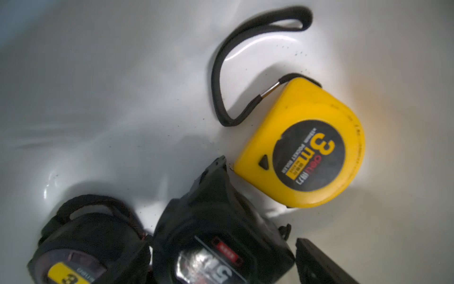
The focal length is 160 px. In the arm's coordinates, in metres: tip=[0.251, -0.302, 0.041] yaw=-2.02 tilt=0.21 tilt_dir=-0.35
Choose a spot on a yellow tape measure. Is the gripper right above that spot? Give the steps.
Yellow tape measure: pixel (302, 145)
Going straight down, the gripper lands at: (221, 242)
Error right in the picture ≈ 0.040 m
Error up in the picture ≈ 0.057 m
Picture right, in the arm's axes = (cos(yaw), sin(yaw)) = (cos(-2.02), sin(-2.02)) = (-0.434, -0.901)
Picture up, in the arm's axes = (-sin(yaw), cos(yaw)) = (0.901, -0.434)
Move = error right × picture right + error up × picture up = 0.040 × (-0.434, -0.901) + 0.057 × (0.901, -0.434) = (0.034, -0.061) m
Goal = tip + move = (0.251, -0.302) + (0.034, -0.061) = (0.285, -0.363) m
Distance to move = √(0.034² + (-0.061)²) = 0.070 m
Lined up (within 0.02 m)? 0.070 ≥ 0.02, so no
